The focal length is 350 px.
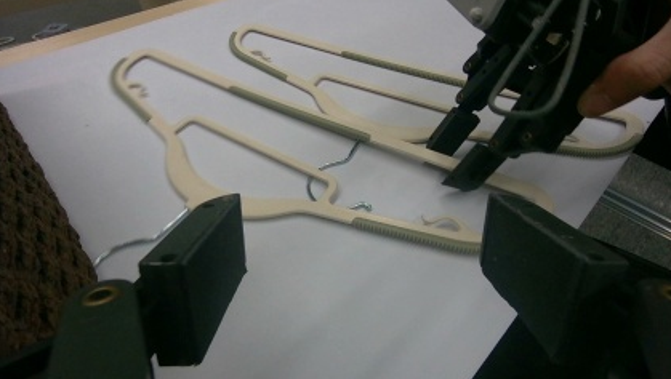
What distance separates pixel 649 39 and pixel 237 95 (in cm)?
29.4

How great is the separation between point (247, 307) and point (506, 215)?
0.495 ft

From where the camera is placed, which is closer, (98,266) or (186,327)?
(186,327)

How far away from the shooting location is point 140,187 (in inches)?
9.82

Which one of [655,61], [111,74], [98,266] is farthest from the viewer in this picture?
[111,74]

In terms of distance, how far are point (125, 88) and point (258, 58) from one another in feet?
0.44

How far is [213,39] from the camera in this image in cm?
40.7

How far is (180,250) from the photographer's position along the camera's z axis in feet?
0.23

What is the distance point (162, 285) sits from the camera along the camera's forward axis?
0.218 feet

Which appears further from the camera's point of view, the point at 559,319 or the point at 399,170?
the point at 399,170

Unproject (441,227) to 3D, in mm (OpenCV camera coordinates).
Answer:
(71, 26, 232)

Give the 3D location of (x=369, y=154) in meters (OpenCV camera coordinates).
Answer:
(0.027, -0.028, 0.279)

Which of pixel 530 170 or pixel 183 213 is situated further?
pixel 530 170

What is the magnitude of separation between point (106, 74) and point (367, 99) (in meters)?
0.27

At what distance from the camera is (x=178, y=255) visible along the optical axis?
0.07m

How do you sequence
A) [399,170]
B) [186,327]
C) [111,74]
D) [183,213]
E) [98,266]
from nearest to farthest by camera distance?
1. [186,327]
2. [98,266]
3. [183,213]
4. [399,170]
5. [111,74]

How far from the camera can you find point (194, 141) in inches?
11.20

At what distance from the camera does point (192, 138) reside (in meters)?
0.29

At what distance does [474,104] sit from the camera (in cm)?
24.8

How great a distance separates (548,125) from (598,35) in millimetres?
46

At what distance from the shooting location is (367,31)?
43.2cm

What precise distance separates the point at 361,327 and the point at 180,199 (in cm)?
15.1

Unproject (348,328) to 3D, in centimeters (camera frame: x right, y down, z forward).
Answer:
(0.7, 7.5, 18.5)
